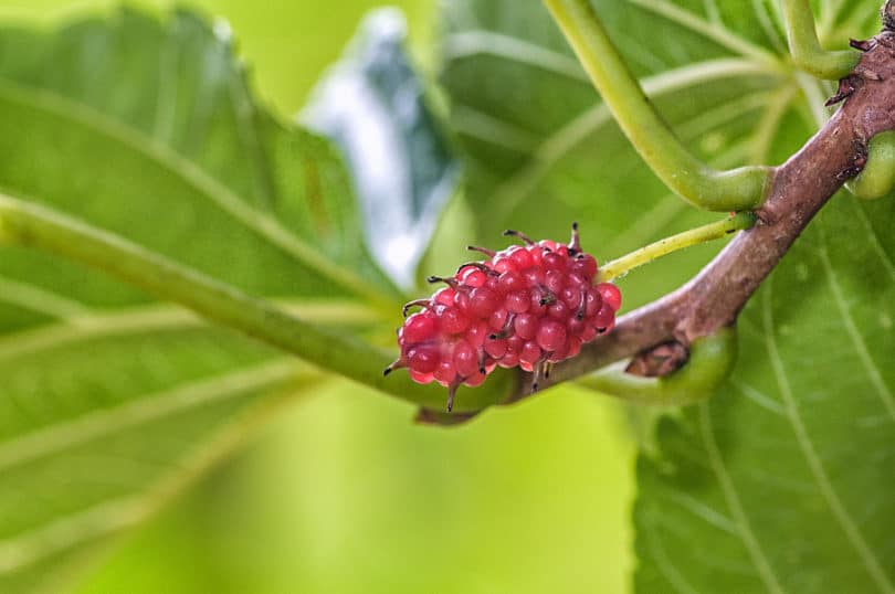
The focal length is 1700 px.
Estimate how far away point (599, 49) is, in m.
0.17
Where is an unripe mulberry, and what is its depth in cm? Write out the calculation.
Position in the image: (507, 314)
Endpoints: (386, 369), (609, 283)
Apparent size = √((609 − 386)² + (369 − 283)²) = 239 px
Actual size ≈ 2.2 cm
Distance from the camera = focal length × actual size / apparent size = 1700 × 2.2 / 239 = 15.6 cm
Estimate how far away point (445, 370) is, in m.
0.16
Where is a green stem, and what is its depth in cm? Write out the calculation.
Position in the image: (675, 244)
Endpoints: (597, 277), (754, 215)
Apparent size = √((754 − 597)² + (277 − 215)²) = 169 px
Actual size ≈ 1.6 cm
Distance from the camera = focal length × actual size / apparent size = 1700 × 1.6 / 169 = 16.1 cm
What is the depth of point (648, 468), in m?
0.21
